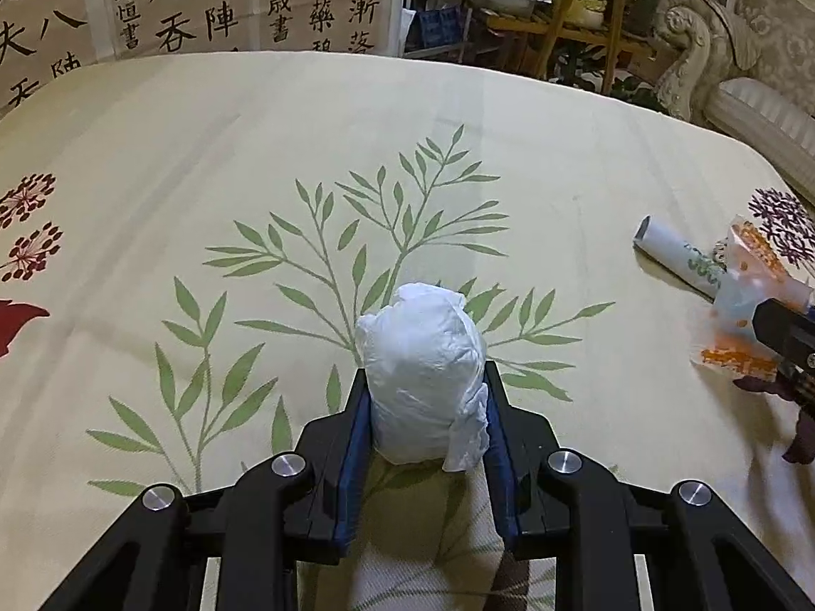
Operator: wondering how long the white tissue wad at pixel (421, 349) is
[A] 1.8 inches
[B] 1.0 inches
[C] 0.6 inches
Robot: [A] 1.8 inches
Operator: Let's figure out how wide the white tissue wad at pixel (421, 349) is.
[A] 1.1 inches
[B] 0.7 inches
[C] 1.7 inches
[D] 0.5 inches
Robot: [A] 1.1 inches
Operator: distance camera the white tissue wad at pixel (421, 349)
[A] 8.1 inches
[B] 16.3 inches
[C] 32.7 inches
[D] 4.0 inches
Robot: [D] 4.0 inches
